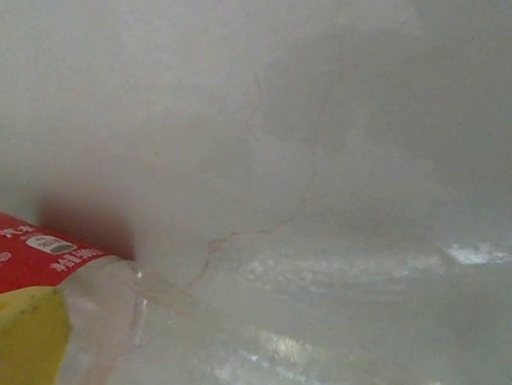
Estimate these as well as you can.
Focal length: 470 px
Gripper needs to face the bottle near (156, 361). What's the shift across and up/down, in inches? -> left by 2.0 inches, down by 3.3 inches
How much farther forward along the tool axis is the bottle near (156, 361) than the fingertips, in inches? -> 2.1 inches
